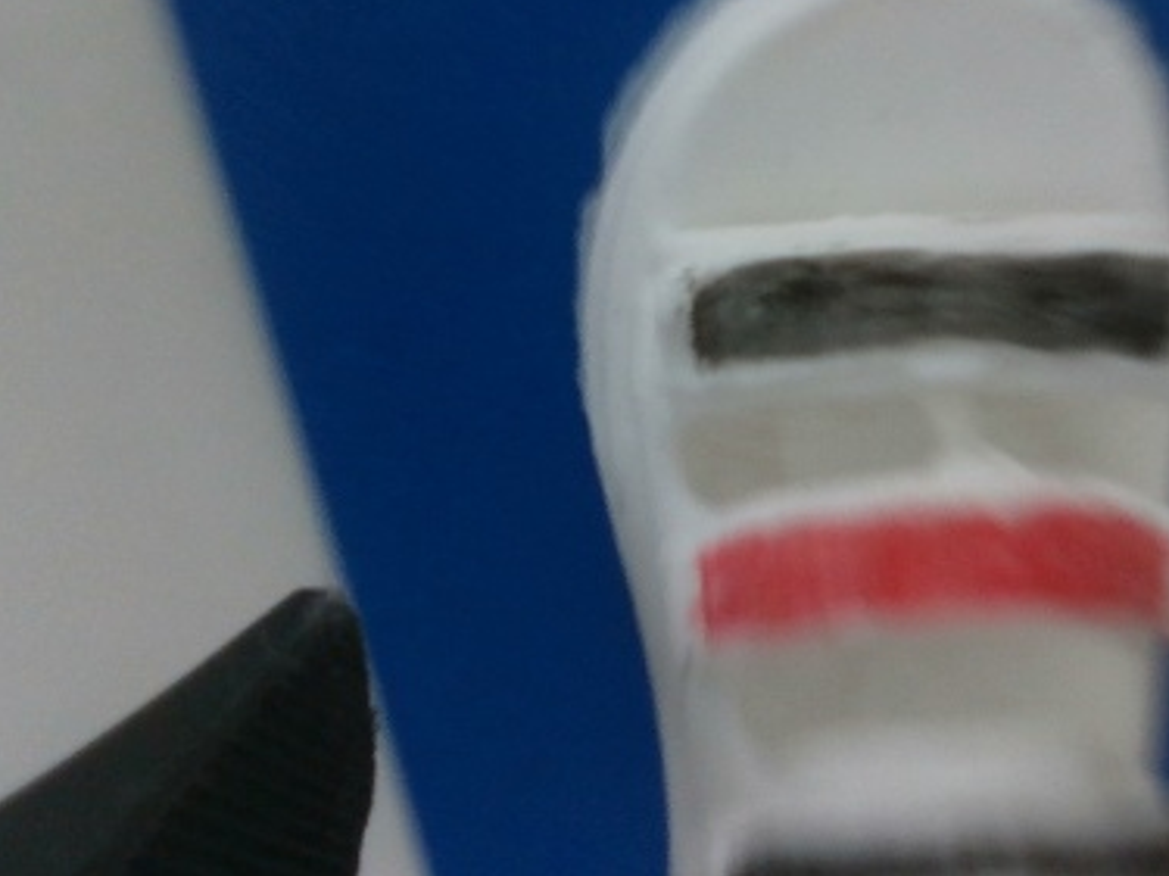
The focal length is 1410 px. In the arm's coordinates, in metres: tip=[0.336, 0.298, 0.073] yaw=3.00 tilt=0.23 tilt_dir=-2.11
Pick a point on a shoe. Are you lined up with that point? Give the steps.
Shoe: pixel (924, 388)
Where the gripper would land: (770, 613)
Error right in the picture ≈ 0.017 m
Error up in the picture ≈ 0.020 m
Picture right, in the arm's axes = (cos(yaw), sin(yaw)) = (cos(3.00), sin(3.00)) = (-0.990, 0.141)
Picture up, in the arm's axes = (-sin(yaw), cos(yaw)) = (-0.141, -0.990)
Move = error right × picture right + error up × picture up = 0.017 × (-0.990, 0.141) + 0.020 × (-0.141, -0.990) = (-0.020, -0.017) m
New position = tip + move = (0.336, 0.298) + (-0.020, -0.017) = (0.316, 0.281) m
Length of the move = √((-0.020)² + (-0.017)²) = 0.026 m
Lined up (within 0.02 m)? 0.026 ≥ 0.02, so no
